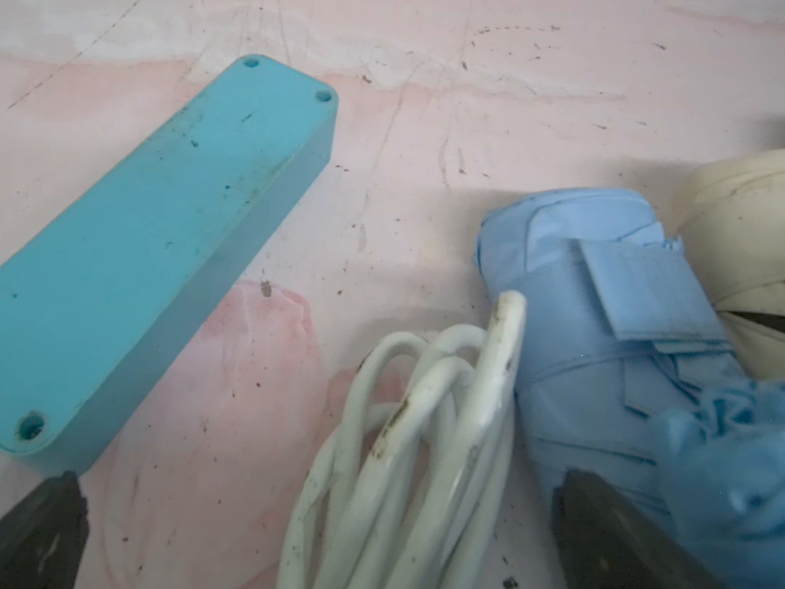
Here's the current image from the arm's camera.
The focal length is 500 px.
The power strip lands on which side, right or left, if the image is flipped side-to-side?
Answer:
right
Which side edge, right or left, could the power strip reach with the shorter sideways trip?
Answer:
left
